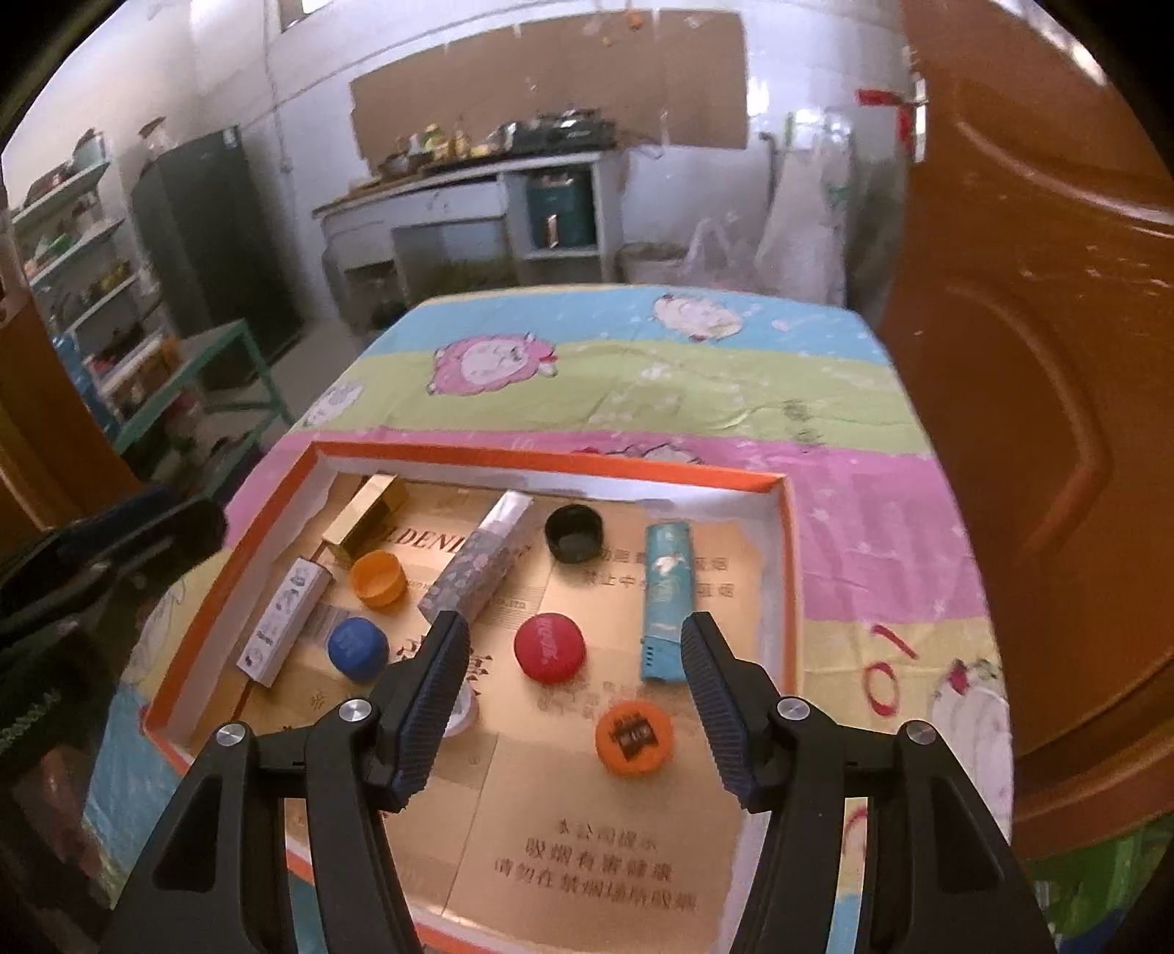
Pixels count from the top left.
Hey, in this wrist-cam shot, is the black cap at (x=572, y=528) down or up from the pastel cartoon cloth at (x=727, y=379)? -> down
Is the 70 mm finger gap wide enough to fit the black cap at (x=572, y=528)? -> Yes.
